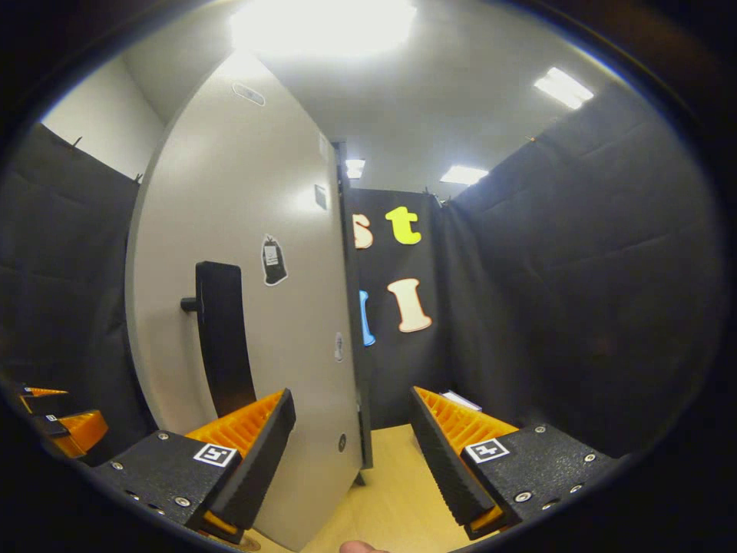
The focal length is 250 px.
the spot at (486, 243) behind the spot at (372, 399) (depth) = 173 mm
farther from viewpoint the spot at (396, 311) vs the spot at (512, 272) = The spot at (396, 311)
camera-to-spot at (443, 424) distance = 98 mm
